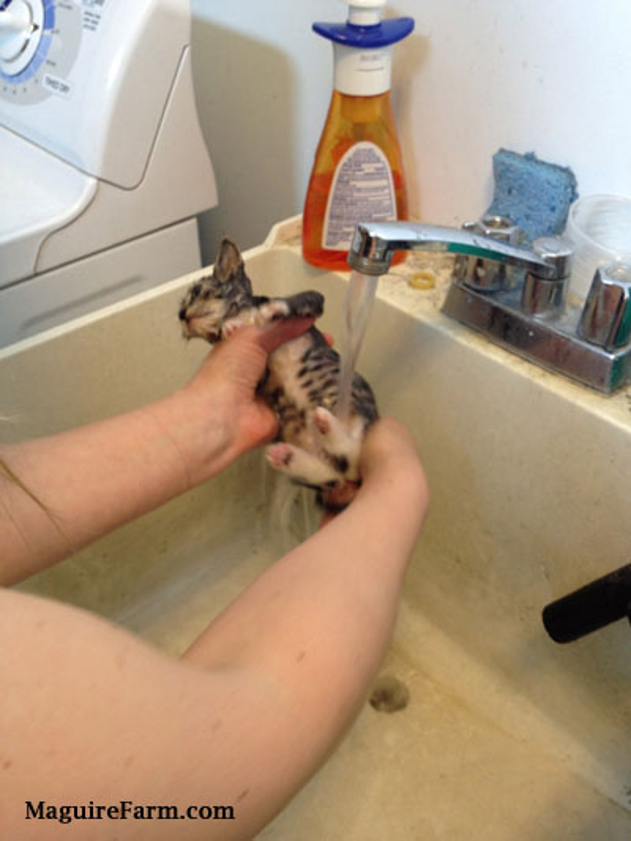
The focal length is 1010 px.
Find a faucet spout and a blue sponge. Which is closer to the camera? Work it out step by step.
Faucet spout: at (439, 239), depth ≈ 74.0 cm
Blue sponge: at (532, 193), depth ≈ 90.2 cm
Compare the depths: 74.0 < 90.2
Answer: faucet spout
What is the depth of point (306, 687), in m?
0.654
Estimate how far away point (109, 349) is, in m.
0.967
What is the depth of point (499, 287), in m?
0.891
